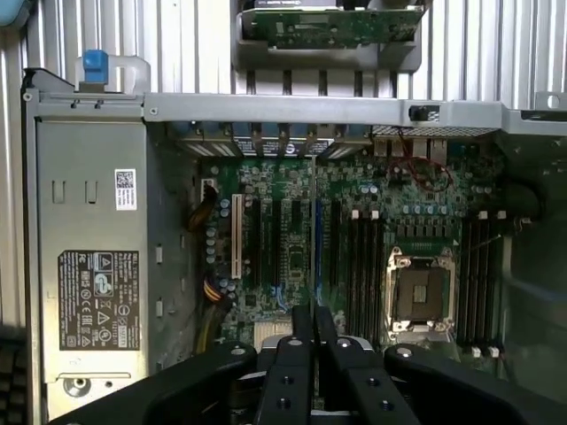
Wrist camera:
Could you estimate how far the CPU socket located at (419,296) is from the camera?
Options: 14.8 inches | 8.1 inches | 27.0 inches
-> 14.8 inches
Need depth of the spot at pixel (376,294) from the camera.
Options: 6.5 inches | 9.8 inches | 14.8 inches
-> 14.8 inches
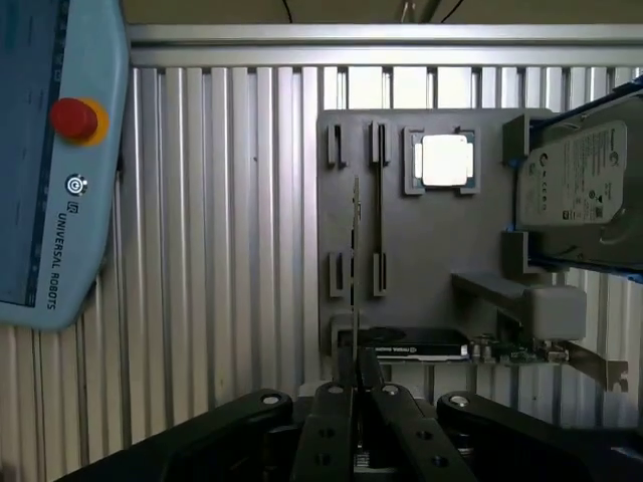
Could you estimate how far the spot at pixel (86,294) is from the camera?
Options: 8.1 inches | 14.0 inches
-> 14.0 inches
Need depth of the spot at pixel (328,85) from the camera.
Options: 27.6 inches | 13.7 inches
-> 13.7 inches
